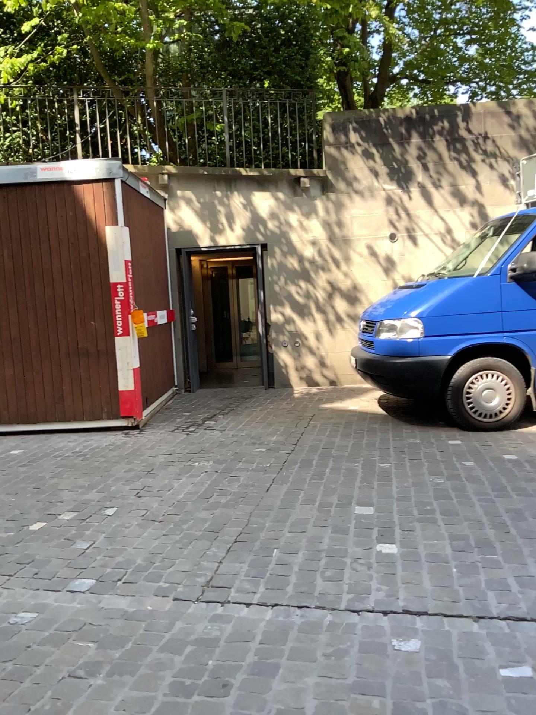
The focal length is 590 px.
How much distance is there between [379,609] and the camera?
2232 mm

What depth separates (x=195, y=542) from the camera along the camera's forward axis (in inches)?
116

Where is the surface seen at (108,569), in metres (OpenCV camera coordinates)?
(-0.73, 0.97, 2.68)

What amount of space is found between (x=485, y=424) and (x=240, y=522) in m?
2.64

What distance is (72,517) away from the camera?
11.0 feet

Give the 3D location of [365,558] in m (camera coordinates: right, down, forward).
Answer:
(0.43, 0.91, 2.66)

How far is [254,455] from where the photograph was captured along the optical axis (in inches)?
175

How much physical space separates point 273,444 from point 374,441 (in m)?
0.79

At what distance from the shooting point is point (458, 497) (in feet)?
11.0

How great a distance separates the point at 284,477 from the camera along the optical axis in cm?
389

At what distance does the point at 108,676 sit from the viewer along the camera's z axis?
186cm

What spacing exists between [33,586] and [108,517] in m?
0.78

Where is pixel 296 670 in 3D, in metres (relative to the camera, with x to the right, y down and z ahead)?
(0.08, 0.99, 1.86)

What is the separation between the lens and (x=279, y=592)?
2.39 meters

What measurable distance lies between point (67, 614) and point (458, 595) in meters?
1.52

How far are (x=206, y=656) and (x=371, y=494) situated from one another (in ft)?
5.70

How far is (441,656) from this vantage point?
1.91m
